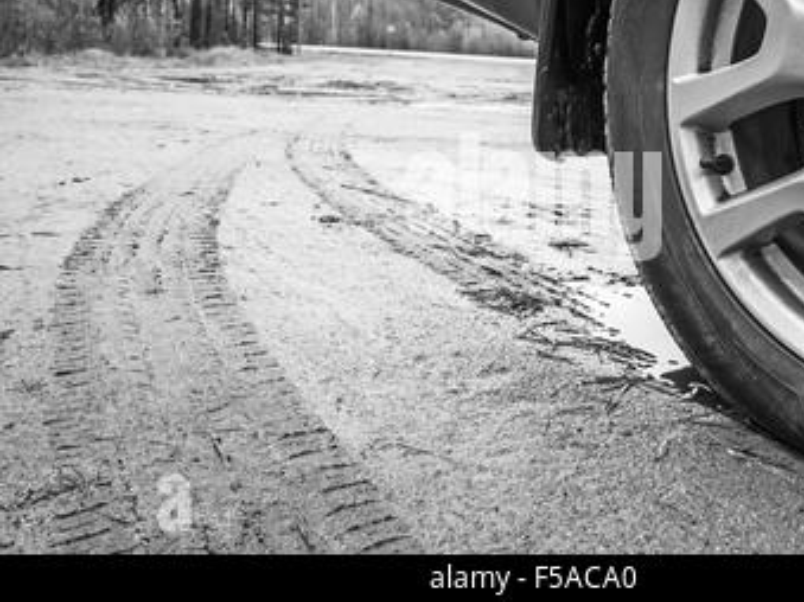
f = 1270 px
How far away from the viewer does the puddle sit?
[A] 82 cm
[B] 148 cm
B
